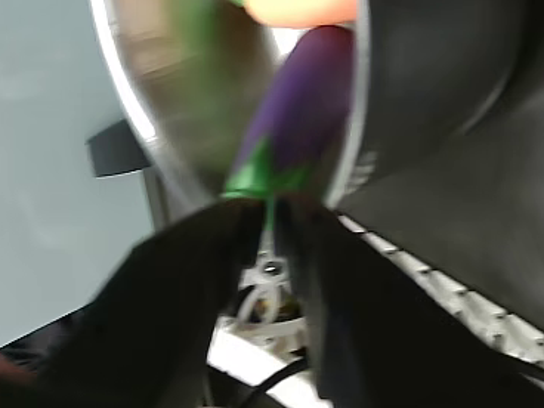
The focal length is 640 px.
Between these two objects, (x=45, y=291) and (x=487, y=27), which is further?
(x=45, y=291)

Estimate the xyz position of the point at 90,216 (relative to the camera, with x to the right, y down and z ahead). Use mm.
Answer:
(-178, 10, 609)

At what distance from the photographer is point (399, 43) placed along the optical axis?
165 mm

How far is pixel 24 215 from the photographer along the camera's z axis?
0.571 m

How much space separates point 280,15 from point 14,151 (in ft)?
1.163

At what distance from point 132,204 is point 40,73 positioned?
169 mm

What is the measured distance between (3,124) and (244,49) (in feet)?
0.970

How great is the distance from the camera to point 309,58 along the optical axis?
264 mm

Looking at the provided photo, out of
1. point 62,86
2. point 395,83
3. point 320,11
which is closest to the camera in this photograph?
point 395,83

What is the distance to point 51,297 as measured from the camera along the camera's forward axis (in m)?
0.612

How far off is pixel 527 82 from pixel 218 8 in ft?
0.586

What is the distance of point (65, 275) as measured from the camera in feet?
2.017

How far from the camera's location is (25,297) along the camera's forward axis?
1.962 ft

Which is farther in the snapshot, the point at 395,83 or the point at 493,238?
the point at 493,238

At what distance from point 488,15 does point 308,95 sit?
82 mm

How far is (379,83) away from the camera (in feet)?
0.545

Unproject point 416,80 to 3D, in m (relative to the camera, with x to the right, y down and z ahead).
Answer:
(0.041, -0.036, 0.179)

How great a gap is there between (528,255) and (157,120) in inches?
7.67

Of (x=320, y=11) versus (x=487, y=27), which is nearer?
(x=487, y=27)

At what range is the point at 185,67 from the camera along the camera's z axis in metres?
0.337

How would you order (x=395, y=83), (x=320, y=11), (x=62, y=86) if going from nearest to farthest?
(x=395, y=83) < (x=320, y=11) < (x=62, y=86)

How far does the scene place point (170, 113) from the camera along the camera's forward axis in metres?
0.329

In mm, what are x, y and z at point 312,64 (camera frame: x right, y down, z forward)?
(16, -58, 261)
